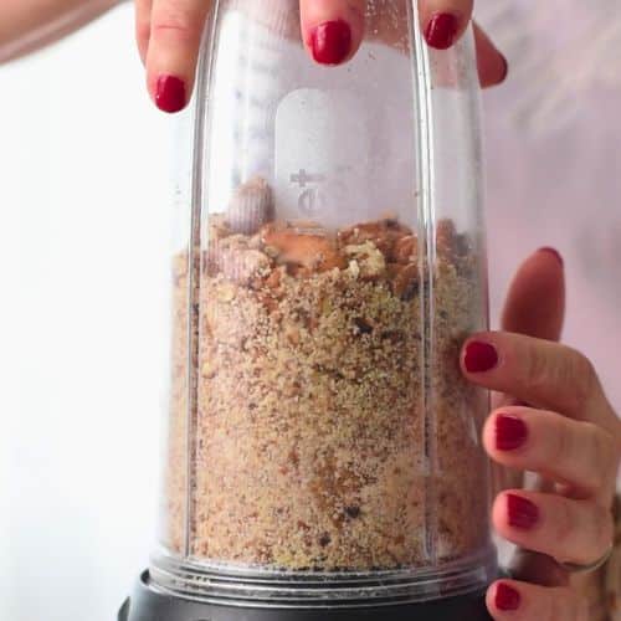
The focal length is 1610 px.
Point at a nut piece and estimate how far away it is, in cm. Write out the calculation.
Location: (303, 250)
Opposite edges: (263, 236), (345, 263)
Size in pixels = sqrt((345 - 263)^2 + (263 - 236)^2) = 86 px
Actual size ≈ 2.3 cm
Depth = focal length * actual size / size in pixels = 1610 * 2.3 / 86 = 43.1 cm
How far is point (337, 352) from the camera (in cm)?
42.3
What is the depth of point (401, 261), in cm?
43.5
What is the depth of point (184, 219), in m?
0.472
